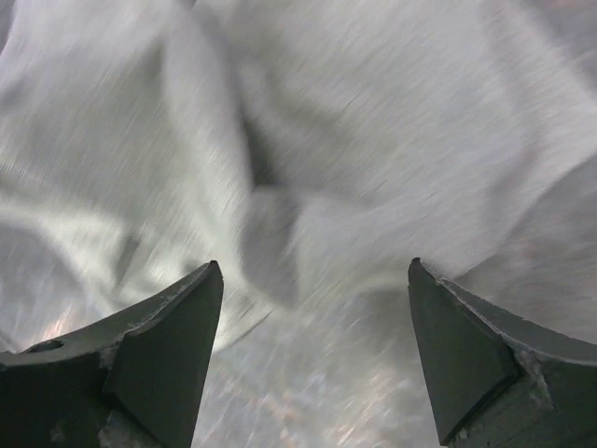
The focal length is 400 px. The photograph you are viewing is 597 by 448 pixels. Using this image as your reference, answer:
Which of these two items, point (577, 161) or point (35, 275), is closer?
point (577, 161)

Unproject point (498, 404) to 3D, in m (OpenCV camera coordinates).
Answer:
(0.038, 0.034, 0.074)

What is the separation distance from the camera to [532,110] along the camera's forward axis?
0.214 m

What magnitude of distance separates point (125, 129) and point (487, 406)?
221 millimetres

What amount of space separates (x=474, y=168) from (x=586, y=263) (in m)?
0.078

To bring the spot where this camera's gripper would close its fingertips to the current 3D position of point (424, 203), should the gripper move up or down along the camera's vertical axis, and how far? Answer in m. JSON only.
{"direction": "up", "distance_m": 0.029}

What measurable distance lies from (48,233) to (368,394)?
0.815 feet

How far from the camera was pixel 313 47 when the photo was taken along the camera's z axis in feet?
0.811

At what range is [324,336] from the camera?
0.250 meters

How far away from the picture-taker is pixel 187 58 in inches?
8.78

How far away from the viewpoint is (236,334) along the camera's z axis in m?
0.266

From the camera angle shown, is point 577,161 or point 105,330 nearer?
point 105,330

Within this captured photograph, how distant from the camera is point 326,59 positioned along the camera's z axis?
0.245 m

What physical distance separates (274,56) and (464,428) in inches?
9.05

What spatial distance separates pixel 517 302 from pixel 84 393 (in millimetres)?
221

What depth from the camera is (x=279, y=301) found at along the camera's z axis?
255 mm

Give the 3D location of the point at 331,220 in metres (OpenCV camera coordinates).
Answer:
(0.020, -0.002, 0.245)

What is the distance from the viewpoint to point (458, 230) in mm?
227

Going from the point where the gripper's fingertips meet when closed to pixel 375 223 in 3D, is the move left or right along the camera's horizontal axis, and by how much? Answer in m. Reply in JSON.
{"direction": "right", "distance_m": 0.040}

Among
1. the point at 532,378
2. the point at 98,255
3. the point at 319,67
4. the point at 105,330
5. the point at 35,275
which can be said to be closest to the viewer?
the point at 532,378

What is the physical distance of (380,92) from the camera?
9.33 inches

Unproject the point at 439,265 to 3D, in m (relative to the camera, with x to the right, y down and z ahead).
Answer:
(0.082, 0.024, 0.230)

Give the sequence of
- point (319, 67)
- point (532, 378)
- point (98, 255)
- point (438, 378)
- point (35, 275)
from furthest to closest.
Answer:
point (35, 275)
point (98, 255)
point (319, 67)
point (438, 378)
point (532, 378)

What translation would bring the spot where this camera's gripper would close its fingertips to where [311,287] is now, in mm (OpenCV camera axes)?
(2, 22, 102)

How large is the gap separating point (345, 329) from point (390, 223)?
0.071 metres

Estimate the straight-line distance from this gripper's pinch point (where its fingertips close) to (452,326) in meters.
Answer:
0.061

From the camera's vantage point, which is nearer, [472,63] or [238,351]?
[472,63]
